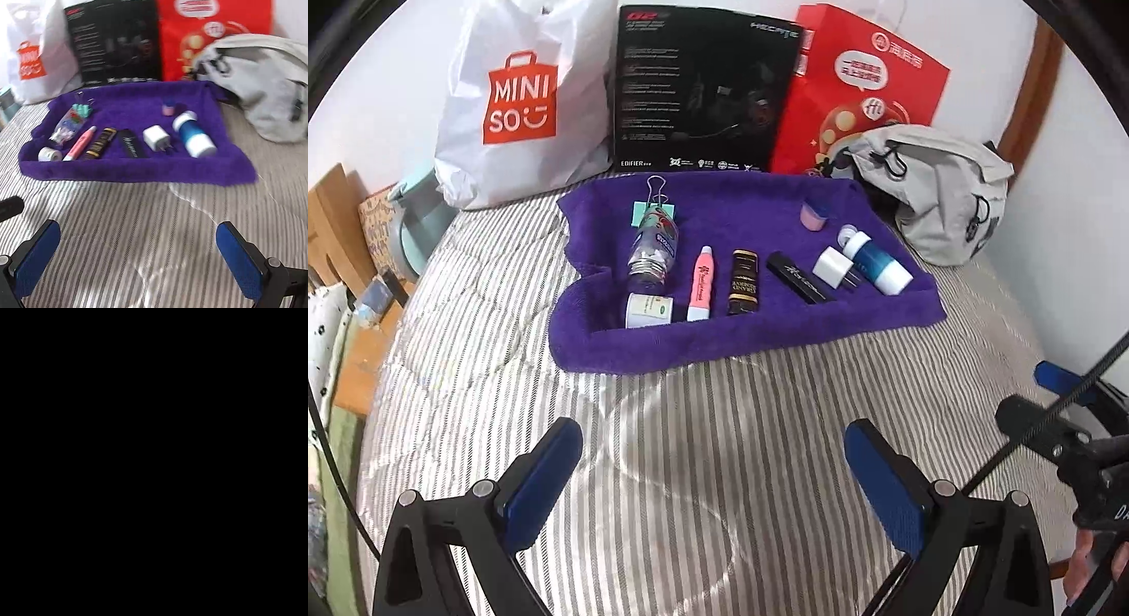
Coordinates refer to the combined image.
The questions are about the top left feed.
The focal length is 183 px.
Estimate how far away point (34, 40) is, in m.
0.289
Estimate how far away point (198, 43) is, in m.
0.273
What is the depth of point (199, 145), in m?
0.232
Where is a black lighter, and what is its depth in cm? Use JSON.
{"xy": [133, 147], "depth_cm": 27.4}
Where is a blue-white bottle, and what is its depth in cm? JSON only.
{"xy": [194, 137], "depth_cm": 24.1}
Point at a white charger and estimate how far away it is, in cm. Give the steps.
Location: (156, 138)
Edges: (147, 128), (166, 148)
Apparent size = sqrt((166 - 147)^2 + (148 - 128)^2) = 28 px
Physical size: about 4.1 cm
Distance from the camera = focal length * physical size / apparent size = 183 * 4.1 / 28 = 26.8 cm
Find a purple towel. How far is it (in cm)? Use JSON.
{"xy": [104, 172], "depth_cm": 24.4}
